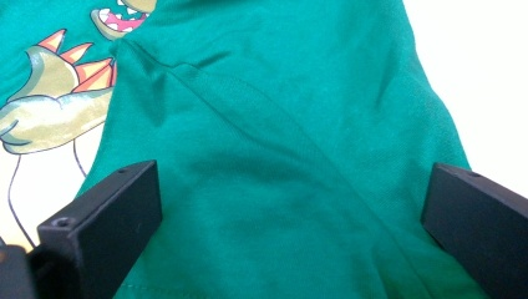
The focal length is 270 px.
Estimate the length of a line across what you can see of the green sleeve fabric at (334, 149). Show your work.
True size ≈ 12.0 cm
Edge pixels: (100, 149), (462, 149)
Size in the image = 462 − 100 = 362 px
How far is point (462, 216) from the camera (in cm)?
6.7
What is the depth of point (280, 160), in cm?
8.6
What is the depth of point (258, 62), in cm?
11.1
